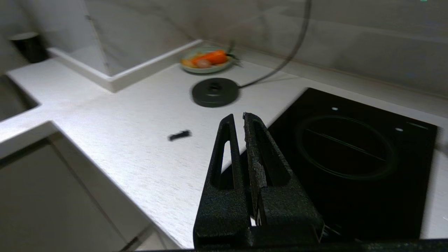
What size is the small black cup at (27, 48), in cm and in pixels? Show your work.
Actual size ≈ 8.4 cm
Opposite edges: (20, 52), (40, 42)
Size in the image = sqrt((40 - 20)^2 + (52 - 42)^2) = 22 px
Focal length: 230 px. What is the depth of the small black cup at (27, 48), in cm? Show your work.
Distance from the camera = focal length * actual size / size in the image = 230 * 8.4 / 22 = 87.8 cm
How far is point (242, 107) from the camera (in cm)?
59.9
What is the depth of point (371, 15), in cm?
52.9
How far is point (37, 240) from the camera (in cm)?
71.5
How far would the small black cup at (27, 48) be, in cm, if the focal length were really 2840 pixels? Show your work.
Distance from the camera = focal length * actual size / size in the image = 2840 * 8.4 / 22 = 1084.4 cm
